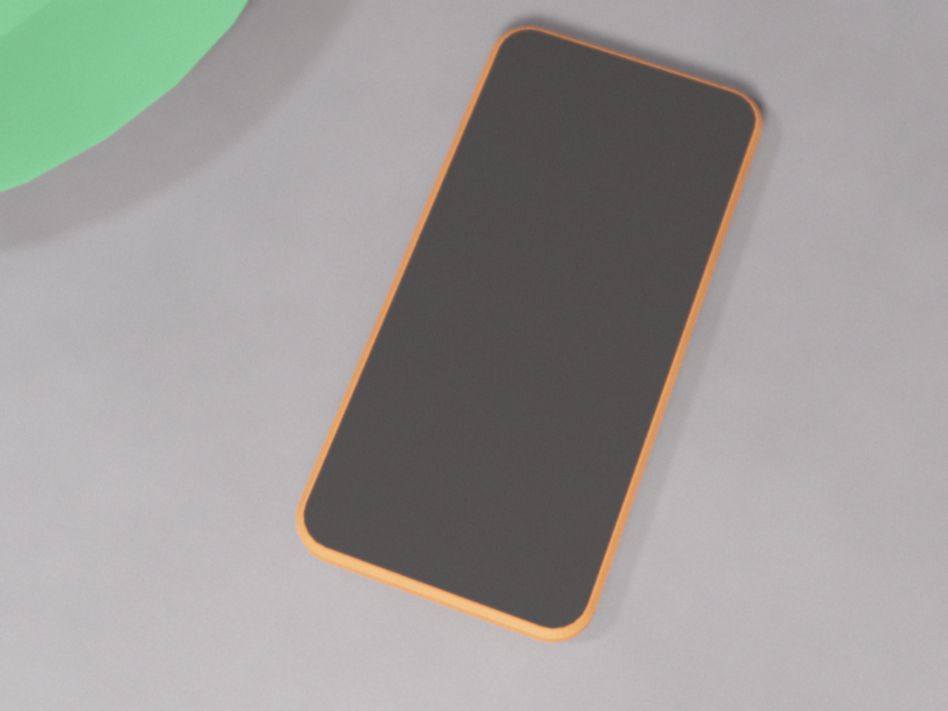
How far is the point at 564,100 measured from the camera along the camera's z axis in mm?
428

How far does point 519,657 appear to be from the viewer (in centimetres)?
38.3

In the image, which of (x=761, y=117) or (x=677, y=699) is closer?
(x=677, y=699)

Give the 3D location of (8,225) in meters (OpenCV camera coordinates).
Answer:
(-0.122, -0.034, 0.424)

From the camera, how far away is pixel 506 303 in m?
0.407

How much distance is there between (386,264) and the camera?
1.377 ft

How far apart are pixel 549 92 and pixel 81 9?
130 millimetres

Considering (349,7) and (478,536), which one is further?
(349,7)

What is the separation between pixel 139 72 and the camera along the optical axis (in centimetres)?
41.8

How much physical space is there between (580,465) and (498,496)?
2.2 centimetres

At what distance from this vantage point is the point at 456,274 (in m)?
0.410

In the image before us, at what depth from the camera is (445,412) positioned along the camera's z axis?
1.300 ft

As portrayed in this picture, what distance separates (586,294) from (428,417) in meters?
0.051

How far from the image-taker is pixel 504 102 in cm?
42.8

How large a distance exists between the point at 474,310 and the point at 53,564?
0.120 metres

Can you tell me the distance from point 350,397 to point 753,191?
0.121 m

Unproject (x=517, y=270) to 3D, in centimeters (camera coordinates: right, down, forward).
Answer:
(1.1, -2.2, 41.0)

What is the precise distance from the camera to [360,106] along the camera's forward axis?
1.433 ft

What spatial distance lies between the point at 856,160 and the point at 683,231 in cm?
5.5

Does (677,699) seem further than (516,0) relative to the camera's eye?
No

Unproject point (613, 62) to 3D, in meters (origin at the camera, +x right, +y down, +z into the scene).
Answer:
(0.037, -0.078, 0.432)
